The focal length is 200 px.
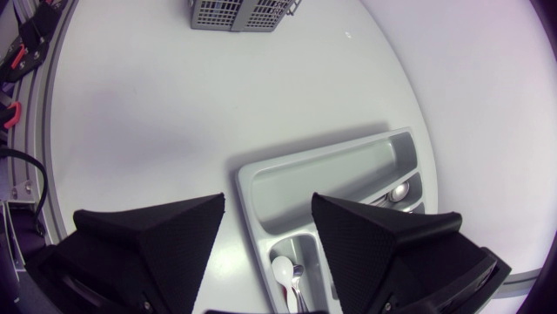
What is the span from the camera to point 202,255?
0.275 ft

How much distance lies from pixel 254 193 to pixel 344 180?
0.149 meters

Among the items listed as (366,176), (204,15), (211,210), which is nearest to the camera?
(211,210)

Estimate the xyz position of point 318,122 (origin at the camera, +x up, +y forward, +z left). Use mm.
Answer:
(38, 301, -76)

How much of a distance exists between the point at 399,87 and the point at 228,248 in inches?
22.86

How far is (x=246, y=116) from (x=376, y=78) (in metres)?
0.357

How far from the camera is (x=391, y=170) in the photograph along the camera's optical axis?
35.5 centimetres

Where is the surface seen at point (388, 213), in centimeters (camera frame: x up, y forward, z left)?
(-2.5, 6.2, -4.4)

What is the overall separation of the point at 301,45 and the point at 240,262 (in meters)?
0.361

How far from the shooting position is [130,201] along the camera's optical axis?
0.174 m

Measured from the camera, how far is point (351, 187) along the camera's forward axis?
299 millimetres

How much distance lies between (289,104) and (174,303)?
0.272 meters

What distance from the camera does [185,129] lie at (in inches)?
8.60

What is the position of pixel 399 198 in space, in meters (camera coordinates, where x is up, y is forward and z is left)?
(-0.104, 0.330, -0.260)

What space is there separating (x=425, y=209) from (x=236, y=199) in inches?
15.05

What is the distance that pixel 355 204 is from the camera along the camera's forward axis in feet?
0.257

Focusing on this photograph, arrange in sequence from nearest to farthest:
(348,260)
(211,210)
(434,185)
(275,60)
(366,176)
(348,260) → (211,210) → (275,60) → (366,176) → (434,185)

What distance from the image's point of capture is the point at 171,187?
0.198m

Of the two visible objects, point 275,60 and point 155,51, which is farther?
point 275,60

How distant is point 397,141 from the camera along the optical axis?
356mm

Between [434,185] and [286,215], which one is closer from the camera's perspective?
[286,215]

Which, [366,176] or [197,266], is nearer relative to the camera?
[197,266]

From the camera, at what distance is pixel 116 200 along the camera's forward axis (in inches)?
6.54
